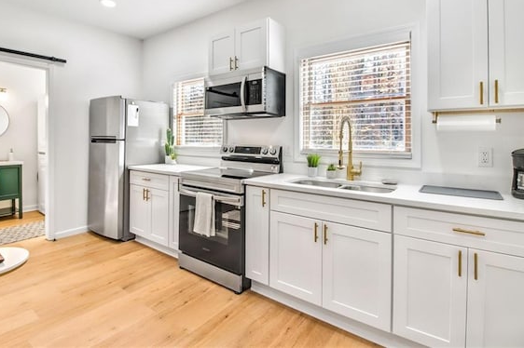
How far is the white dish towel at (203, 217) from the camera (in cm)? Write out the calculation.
Opposite edges: (203, 192), (203, 235)
Actual size ~ 38.4 cm
Size in the image = 235 - 192 = 43 px
Focal length ~ 290 px
Depth = focal length * actual size / size in the image = 290 * 38.4 / 43 = 259.0 cm
